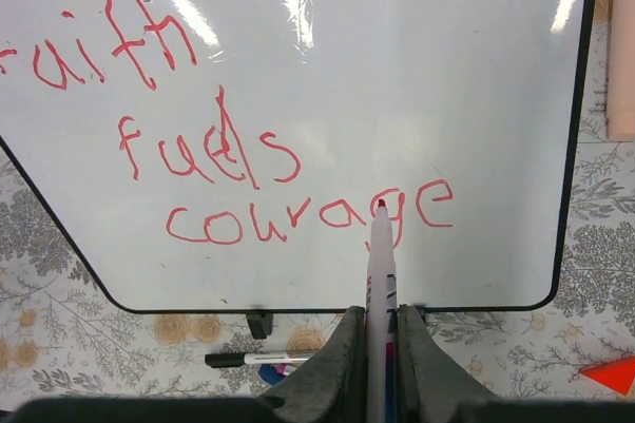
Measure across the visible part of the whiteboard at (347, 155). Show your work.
Actual size ≈ 41.4 cm
Opposite edges: (10, 155), (571, 155)
Size in pixels = 571 − 10 = 561 px
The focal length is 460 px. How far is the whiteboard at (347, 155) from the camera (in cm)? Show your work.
Depth = focal length × actual size / size in pixels = 460 × 41.4 / 561 = 33.9 cm
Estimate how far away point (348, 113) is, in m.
0.296
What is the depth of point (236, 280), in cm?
40.6
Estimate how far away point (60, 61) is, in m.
0.296
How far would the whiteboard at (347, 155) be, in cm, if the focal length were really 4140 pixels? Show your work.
Depth = focal length × actual size / size in pixels = 4140 × 41.4 / 561 = 305.5 cm
